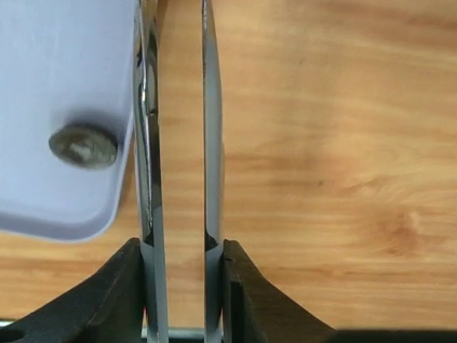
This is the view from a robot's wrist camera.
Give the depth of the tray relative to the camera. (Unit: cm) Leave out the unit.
23.8
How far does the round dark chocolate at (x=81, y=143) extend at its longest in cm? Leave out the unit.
3.7
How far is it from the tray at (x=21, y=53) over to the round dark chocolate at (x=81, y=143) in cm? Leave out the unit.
5.5
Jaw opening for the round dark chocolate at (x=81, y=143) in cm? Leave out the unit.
2.3
